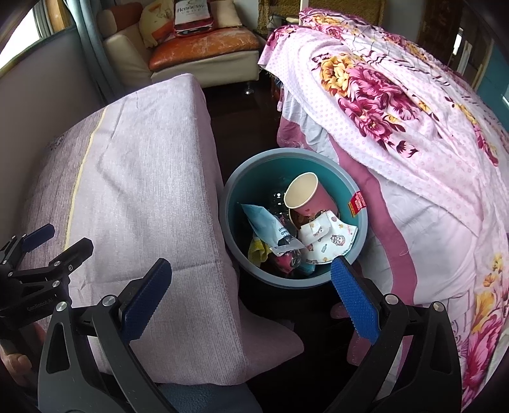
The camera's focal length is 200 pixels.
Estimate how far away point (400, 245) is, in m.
0.25
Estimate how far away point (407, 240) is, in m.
0.23
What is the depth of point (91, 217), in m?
0.23
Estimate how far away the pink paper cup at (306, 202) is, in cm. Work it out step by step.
Physical size ~ 6.0 cm
Edges: (295, 210), (325, 190)
Apparent size = sqrt((325 - 295)**2 + (210 - 190)**2) = 36 px
Distance from the camera = focal length * physical size / apparent size = 200 * 6.0 / 36 = 33.3 cm
